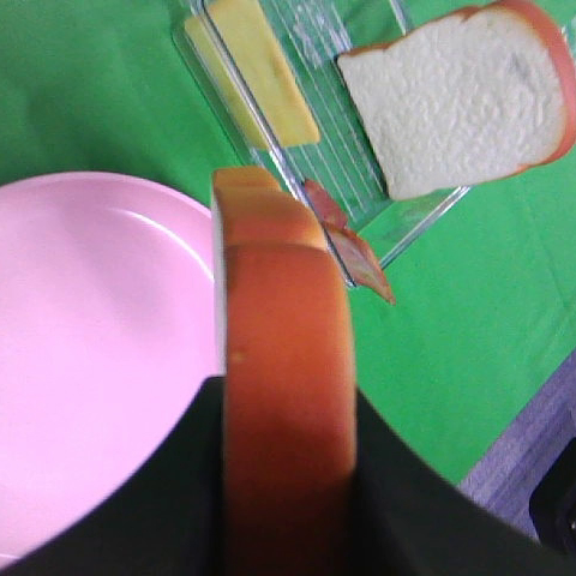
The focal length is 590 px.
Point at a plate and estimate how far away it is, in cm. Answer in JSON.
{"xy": [53, 303], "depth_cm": 29.2}
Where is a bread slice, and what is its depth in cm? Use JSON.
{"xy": [469, 101], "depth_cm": 33.2}
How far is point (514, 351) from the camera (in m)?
0.51
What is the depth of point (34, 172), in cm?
29.2
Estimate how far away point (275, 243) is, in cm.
9.1
